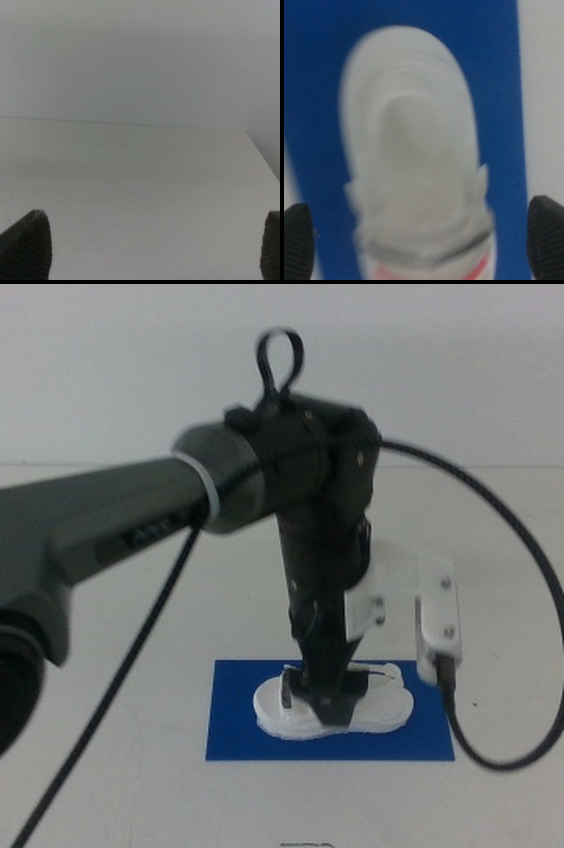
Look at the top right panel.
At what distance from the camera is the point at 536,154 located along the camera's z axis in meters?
0.15

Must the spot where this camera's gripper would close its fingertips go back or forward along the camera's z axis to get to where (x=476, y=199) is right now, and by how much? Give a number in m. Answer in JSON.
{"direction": "forward", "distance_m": 0.042}

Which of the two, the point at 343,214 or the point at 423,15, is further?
the point at 343,214

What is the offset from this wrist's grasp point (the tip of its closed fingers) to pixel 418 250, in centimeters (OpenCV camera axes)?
(-0.3, 2.3, 4.5)

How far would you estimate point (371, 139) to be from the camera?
15.2 cm

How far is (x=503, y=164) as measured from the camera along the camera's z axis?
15.6 centimetres

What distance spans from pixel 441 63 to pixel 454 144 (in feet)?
0.12

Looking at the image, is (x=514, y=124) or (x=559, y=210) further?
(x=514, y=124)

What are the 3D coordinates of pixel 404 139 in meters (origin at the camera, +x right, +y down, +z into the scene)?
(-0.009, 0.000, 0.150)

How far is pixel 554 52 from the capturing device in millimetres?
143

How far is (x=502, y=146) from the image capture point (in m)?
0.15

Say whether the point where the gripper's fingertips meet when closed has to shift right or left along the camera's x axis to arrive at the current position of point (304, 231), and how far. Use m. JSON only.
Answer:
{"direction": "left", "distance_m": 0.038}

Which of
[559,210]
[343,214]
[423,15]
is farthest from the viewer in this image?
[343,214]

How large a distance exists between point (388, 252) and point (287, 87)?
0.09m

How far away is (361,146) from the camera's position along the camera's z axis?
6.04 inches

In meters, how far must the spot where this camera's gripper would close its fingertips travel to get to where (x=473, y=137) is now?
0.05

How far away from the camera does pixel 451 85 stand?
0.482 feet

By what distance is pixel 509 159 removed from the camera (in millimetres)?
156

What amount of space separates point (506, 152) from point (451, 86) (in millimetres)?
38

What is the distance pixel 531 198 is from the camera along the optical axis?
0.16 m

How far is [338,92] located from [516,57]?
0.07 metres

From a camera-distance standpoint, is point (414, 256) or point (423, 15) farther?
point (414, 256)

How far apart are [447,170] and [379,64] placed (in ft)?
0.18

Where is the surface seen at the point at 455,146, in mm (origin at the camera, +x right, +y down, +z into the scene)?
(14, 3, 153)

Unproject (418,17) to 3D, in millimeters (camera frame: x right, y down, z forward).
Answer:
(-2, -49, 140)

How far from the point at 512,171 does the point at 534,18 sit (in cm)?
6.4

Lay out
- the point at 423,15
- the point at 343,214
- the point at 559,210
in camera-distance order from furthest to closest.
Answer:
the point at 343,214 → the point at 423,15 → the point at 559,210
